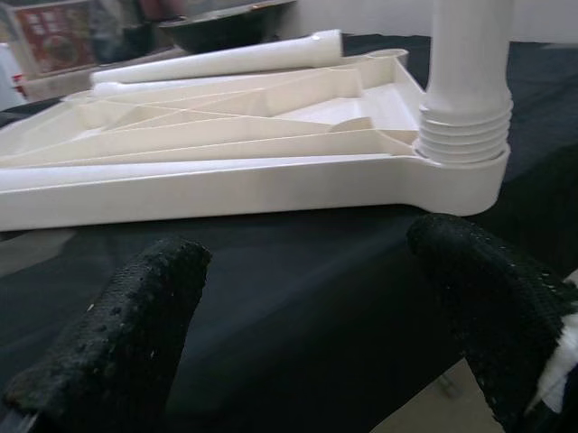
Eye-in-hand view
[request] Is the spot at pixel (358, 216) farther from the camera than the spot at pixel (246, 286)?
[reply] Yes.
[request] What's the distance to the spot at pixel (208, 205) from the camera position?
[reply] Approx. 235 mm.
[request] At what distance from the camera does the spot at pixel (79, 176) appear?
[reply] Approx. 254 mm.
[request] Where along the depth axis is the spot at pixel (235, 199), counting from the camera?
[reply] Approx. 231 mm.
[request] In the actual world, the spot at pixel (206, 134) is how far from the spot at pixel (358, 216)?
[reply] Approx. 133 mm.
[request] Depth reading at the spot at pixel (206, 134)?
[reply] Approx. 276 mm.
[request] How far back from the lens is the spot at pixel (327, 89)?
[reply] Approx. 379 mm.
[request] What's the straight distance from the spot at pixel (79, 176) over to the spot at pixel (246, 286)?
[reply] Approx. 154 mm.
